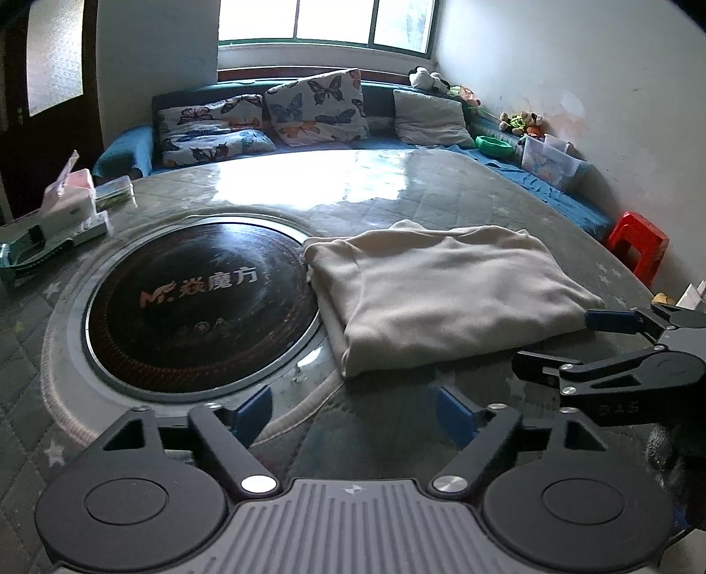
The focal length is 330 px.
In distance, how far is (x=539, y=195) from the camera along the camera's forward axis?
1.52 metres

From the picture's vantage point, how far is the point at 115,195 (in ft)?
1.22

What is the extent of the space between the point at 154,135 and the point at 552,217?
1895mm

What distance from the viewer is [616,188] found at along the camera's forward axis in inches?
57.73

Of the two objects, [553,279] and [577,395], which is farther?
[553,279]

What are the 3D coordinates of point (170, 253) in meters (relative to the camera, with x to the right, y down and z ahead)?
(-0.194, -0.060, 0.302)

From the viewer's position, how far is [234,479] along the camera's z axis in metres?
0.06

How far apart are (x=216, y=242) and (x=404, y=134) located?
6.758 feet

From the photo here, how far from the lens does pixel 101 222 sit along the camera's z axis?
30.5 cm

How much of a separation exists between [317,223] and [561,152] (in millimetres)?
1990

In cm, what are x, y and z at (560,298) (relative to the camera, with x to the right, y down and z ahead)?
(19.2, -1.1, 26.4)

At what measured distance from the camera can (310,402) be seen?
0.20 m

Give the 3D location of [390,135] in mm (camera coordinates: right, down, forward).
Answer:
(243, -1210, 2035)

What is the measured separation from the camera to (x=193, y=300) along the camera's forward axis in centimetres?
25.7

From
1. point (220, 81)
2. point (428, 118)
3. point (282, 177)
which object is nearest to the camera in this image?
point (282, 177)

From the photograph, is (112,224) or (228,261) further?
(112,224)

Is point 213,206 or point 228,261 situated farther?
point 213,206

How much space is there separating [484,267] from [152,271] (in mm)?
323

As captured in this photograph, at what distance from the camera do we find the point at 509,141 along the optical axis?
1939mm

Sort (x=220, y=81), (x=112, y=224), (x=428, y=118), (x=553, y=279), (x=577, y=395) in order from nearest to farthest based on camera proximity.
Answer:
(x=577, y=395) → (x=553, y=279) → (x=112, y=224) → (x=220, y=81) → (x=428, y=118)

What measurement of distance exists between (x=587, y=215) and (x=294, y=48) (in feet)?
8.02

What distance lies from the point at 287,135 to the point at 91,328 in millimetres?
1780

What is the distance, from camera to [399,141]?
194.5 centimetres
